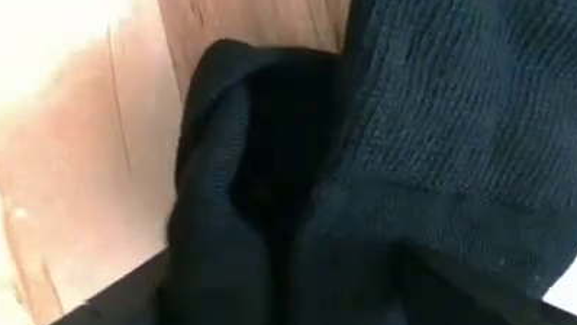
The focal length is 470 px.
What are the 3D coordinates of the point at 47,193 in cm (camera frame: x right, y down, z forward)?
(-6.5, 0.8, 12.1)

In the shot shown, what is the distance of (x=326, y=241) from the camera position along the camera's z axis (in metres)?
0.098

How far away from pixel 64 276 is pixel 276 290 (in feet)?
0.234

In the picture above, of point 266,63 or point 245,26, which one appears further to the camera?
point 245,26

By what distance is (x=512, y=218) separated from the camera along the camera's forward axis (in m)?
0.110

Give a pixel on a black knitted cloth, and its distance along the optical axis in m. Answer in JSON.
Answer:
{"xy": [421, 134], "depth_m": 0.097}

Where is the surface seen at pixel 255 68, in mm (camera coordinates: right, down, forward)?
(-7, -19, 94)

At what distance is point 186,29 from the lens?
4.57 inches

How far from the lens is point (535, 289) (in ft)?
0.378

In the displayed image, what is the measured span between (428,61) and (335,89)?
1.9 centimetres

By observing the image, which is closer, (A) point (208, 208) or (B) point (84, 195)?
(A) point (208, 208)

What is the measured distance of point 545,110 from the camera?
0.347 ft

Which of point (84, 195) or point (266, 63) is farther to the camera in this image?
point (84, 195)

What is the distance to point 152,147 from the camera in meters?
0.123

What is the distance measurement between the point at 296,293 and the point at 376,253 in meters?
0.019

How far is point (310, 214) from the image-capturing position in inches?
3.80

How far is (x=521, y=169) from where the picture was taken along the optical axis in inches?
4.20

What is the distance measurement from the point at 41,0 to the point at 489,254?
119 millimetres
